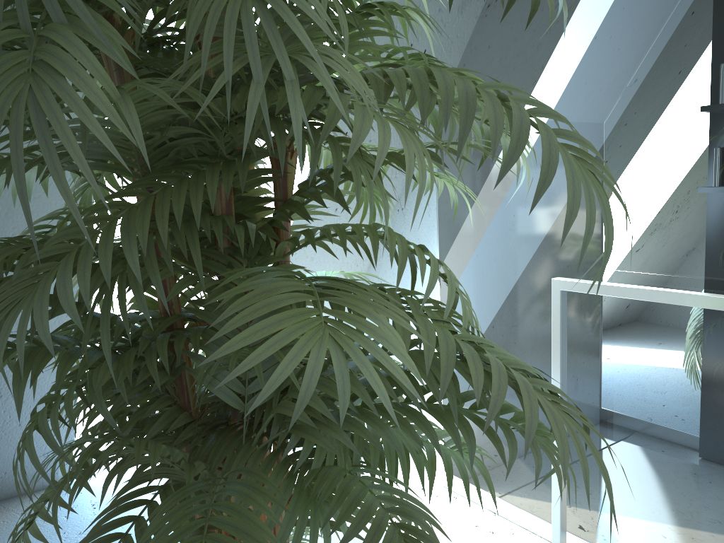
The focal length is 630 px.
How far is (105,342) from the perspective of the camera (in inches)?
25.8

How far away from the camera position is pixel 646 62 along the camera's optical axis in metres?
1.55

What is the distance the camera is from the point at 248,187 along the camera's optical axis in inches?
33.0

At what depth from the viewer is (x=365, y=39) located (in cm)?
182

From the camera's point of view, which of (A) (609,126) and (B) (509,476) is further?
(B) (509,476)

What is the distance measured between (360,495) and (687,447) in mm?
1246

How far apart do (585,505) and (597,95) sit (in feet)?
3.85

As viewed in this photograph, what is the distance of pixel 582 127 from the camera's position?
1718mm

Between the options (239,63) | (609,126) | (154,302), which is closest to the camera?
(239,63)

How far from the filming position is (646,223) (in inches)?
63.0

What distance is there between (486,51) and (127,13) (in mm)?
1426

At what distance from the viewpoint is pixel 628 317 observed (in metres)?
1.67

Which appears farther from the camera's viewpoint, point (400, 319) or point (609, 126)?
point (609, 126)

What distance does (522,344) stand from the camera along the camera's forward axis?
1.98 m

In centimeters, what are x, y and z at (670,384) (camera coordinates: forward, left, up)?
(160, -79, -29)

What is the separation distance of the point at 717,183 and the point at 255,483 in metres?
1.30

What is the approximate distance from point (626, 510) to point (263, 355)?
1642mm

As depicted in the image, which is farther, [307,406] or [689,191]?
[689,191]

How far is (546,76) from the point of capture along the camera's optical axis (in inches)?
70.5

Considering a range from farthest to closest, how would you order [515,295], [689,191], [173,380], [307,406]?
[515,295] > [689,191] > [173,380] > [307,406]

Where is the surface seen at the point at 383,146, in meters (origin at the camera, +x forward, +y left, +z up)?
(0.51, -0.02, 0.10)

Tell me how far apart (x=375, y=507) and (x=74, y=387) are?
1.17 feet

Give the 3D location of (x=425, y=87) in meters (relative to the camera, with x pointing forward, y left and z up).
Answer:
(0.59, -0.06, 0.17)
